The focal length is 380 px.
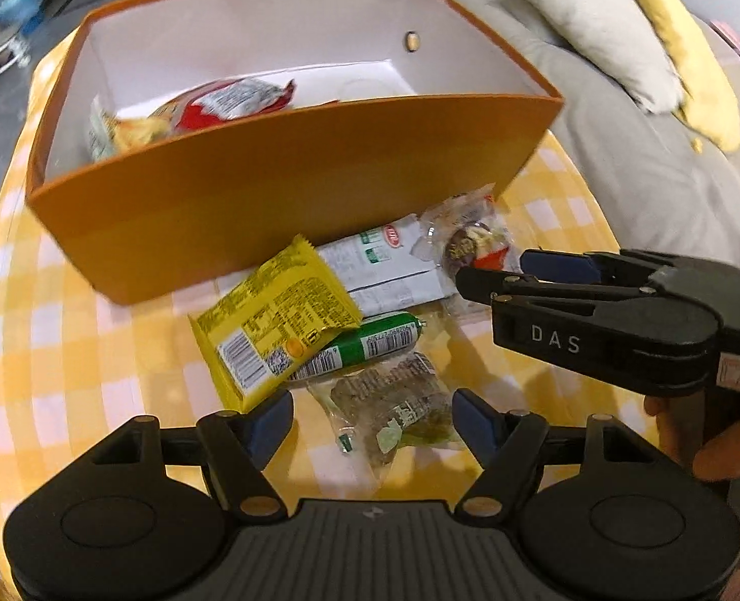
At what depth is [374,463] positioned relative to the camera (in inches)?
6.88

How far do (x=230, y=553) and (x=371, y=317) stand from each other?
0.571 ft

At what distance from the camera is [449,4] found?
241 mm

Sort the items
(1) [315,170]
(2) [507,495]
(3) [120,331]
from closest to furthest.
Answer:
(2) [507,495]
(1) [315,170]
(3) [120,331]

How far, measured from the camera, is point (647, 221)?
0.419m

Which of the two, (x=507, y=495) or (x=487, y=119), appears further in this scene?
(x=487, y=119)

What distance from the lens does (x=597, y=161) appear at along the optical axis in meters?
0.468

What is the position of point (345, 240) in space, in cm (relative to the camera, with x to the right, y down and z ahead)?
(-1.5, -3.8, 23.6)

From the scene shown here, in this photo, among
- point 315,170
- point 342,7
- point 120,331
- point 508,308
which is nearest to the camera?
point 508,308

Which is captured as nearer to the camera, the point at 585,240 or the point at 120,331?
the point at 120,331

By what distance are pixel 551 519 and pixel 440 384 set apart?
0.483 feet

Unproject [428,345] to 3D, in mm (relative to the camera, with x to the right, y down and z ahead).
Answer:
(37, 28, 233)

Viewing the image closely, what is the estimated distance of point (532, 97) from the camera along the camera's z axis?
0.588 ft

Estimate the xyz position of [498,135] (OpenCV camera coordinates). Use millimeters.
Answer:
(77, -99, 202)

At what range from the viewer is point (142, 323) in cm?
20.1

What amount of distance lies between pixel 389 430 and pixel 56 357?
210 millimetres

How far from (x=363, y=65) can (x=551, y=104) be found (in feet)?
0.755

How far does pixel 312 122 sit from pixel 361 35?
25.3 cm

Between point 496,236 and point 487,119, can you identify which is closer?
point 487,119

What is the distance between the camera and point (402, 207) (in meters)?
0.238

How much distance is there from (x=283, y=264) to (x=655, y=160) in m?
0.563

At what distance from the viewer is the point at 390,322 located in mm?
211

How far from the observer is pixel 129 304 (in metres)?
0.200
